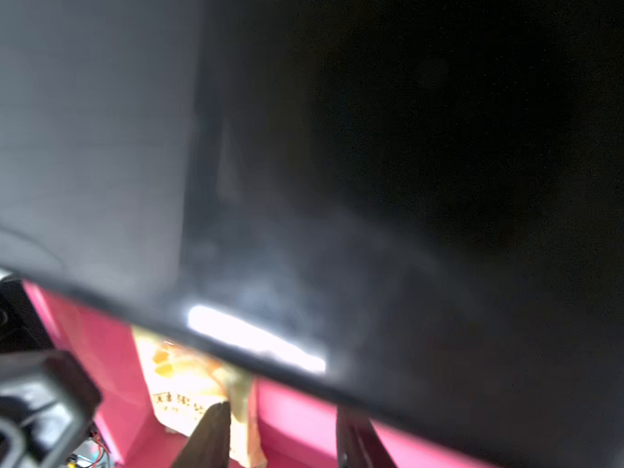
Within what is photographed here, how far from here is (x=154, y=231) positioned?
7.9 cm

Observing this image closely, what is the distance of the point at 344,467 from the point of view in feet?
0.27

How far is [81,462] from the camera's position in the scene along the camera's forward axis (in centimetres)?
37.1

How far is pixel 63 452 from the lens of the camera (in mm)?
57

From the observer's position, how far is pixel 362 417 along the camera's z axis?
86 millimetres

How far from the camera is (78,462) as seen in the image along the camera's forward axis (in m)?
0.37
